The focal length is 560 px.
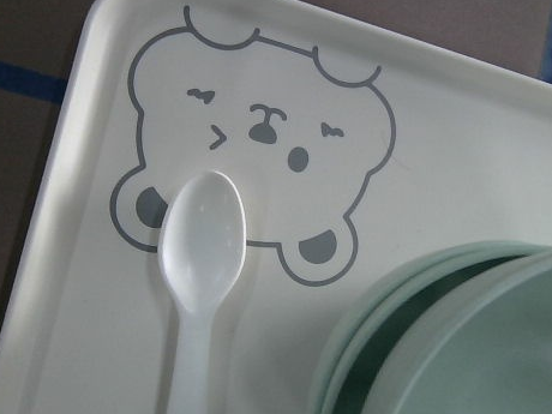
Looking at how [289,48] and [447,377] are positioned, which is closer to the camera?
[447,377]

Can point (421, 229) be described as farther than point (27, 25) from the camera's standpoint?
Yes

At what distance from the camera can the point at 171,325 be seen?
225mm

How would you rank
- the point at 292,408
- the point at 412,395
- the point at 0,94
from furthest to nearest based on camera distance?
the point at 292,408
the point at 0,94
the point at 412,395

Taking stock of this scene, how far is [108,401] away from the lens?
223mm

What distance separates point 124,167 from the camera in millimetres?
223

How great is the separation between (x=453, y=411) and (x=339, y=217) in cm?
8.9

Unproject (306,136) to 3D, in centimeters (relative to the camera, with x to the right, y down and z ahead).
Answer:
(1.3, -3.0, 23.5)

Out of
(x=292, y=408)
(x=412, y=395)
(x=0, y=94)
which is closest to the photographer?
(x=412, y=395)

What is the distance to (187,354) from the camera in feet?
0.735

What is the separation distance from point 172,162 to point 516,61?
0.538 feet

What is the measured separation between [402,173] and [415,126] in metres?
0.022

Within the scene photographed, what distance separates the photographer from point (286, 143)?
0.234 meters

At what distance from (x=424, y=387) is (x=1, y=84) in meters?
0.185

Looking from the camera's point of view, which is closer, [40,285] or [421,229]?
[40,285]

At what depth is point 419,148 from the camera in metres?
0.244

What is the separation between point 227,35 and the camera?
0.229 metres

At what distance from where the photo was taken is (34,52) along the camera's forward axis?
0.708 feet

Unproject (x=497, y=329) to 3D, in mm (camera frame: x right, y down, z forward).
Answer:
(72, 40, 179)

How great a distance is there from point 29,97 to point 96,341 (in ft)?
0.316

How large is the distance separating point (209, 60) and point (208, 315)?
0.335 feet

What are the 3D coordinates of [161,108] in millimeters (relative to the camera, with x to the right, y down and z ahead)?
(-46, -39, 225)

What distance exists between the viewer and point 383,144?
241 mm
